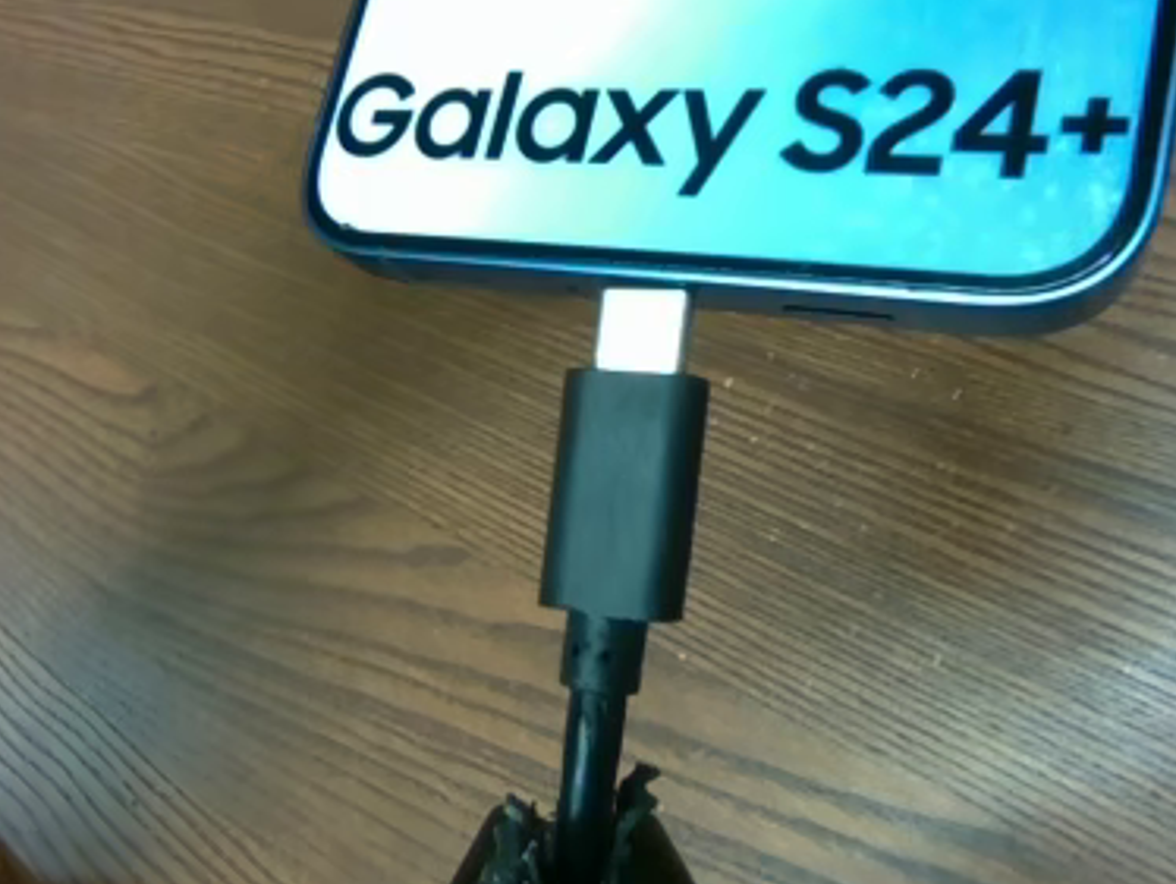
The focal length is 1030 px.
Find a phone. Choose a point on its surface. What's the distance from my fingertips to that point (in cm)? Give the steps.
Where the fingertips would meet: at (598, 861), depth ≈ 9.5 cm
Phone: at (803, 117), depth ≈ 8.2 cm
Ahead = object depth - fingertip depth = 8.2 - 9.5 = -1.3 cm
Right of the fingertips ≈ 1.7 cm
Down from the fingertips ≈ -6.5 cm
Distance = √(ahead² + right² + down²) = √((-1.3)² + 1.7² + (-6.5)²) = 6.8 cm
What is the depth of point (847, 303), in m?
0.080
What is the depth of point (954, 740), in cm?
24.6
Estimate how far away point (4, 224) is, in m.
0.511
